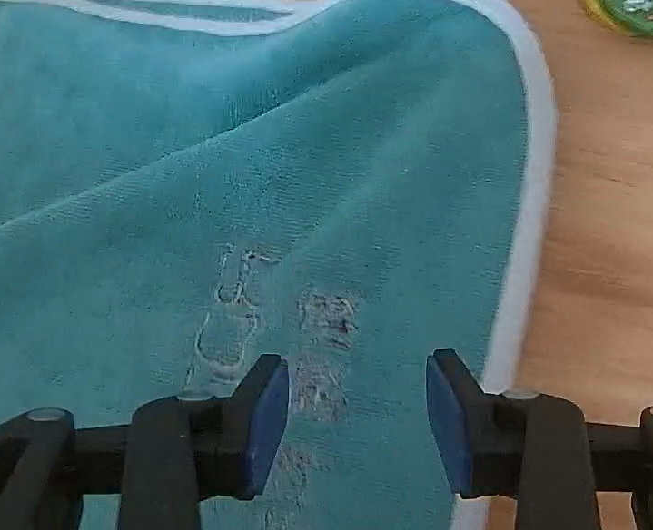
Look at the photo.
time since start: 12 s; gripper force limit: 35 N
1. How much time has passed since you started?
12 s
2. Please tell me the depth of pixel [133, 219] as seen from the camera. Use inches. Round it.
8
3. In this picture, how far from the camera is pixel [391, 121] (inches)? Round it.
8
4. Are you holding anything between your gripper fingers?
No, nothing is gripped between the fingers.
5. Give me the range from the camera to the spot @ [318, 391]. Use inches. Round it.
7
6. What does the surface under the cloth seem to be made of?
It seems to be made of wood.
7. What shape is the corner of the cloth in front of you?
Rounded
